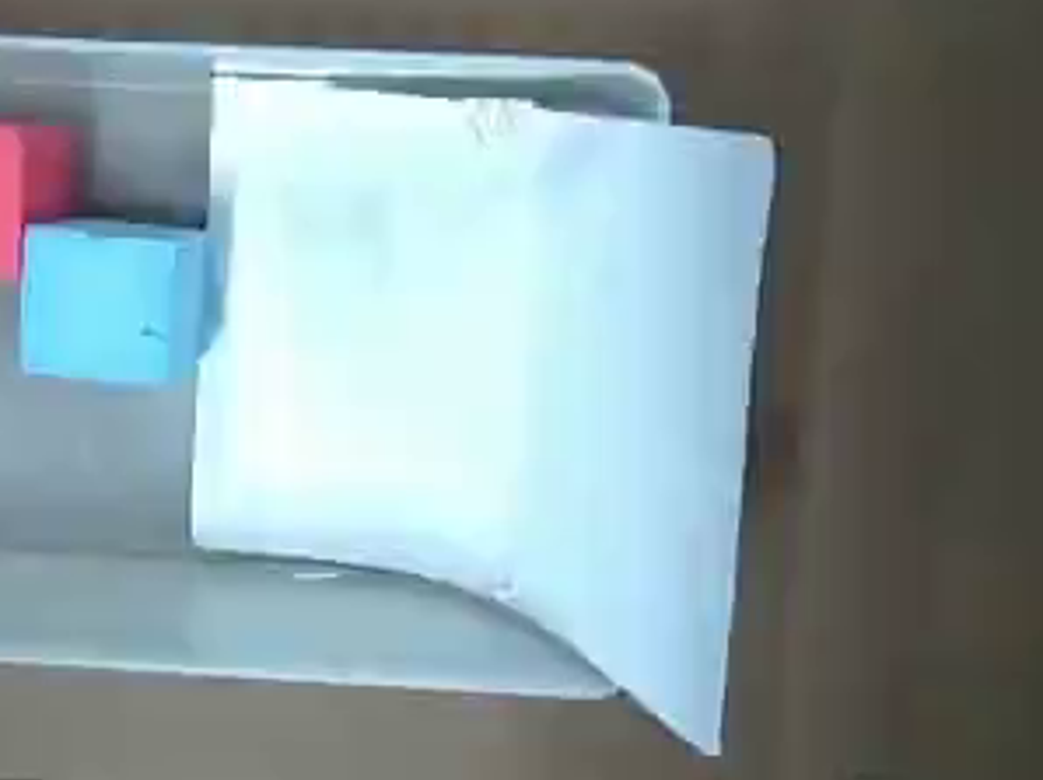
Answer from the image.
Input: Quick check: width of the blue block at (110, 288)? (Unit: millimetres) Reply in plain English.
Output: The blue block at (110, 288) has a width of 72 millimetres.
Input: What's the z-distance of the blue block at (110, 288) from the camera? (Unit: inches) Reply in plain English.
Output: In this image, the depth of the blue block at (110, 288) is roughly 21.5 inches.
